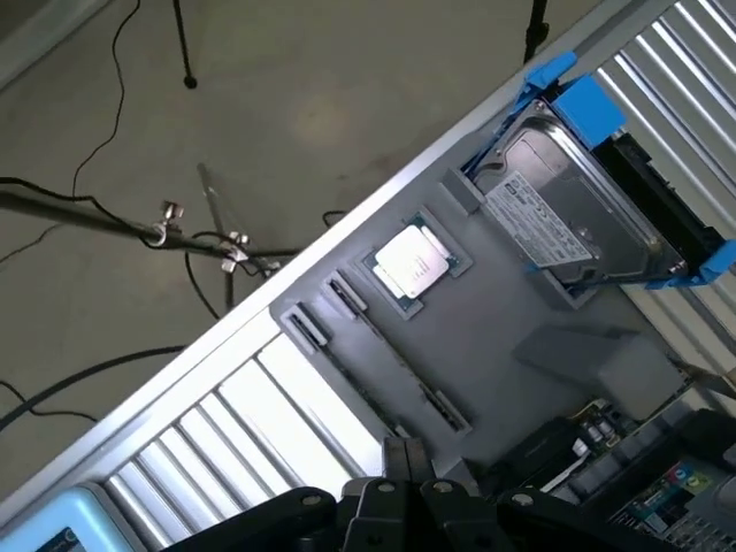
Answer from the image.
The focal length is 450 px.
[INFO] the bright blue bracket at <581, 104>/the spot at <238, 200> farther from lens: the spot at <238, 200>
[INFO] proximity winner the spot at <604, 315> vs the hard drive at <564, 212>: the hard drive at <564, 212>
[INFO] dist the spot at <604, 315> to the hard drive at <564, 212>: 14.6 centimetres
[INFO] the spot at <307, 101> camera distance: 122.4 centimetres
[INFO] viewer distance to the spot at <340, 106>: 122.3 centimetres
[INFO] larger camera distance the spot at <566, 266> or the spot at <382, 93>: the spot at <382, 93>
[INFO] the spot at <685, 493> camera distance: 29.2 centimetres
